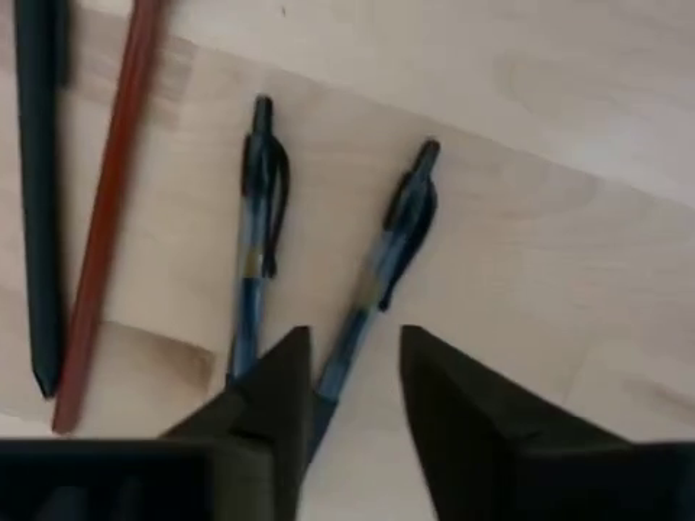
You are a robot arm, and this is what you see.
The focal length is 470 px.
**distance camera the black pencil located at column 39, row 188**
Roughly 5.2 inches from the viewpoint.

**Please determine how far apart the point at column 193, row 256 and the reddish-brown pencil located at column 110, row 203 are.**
That's roughly 1.1 inches.

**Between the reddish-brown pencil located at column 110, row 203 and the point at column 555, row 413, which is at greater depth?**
I'd go with the reddish-brown pencil located at column 110, row 203.

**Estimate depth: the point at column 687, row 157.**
Roughly 6.0 inches.

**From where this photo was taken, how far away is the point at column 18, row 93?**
Roughly 5.0 inches from the viewpoint.

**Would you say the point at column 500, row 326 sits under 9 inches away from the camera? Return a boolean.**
True

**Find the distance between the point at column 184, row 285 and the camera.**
The camera is 5.8 inches from the point at column 184, row 285.

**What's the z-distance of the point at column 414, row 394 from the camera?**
Close to 3.6 inches.

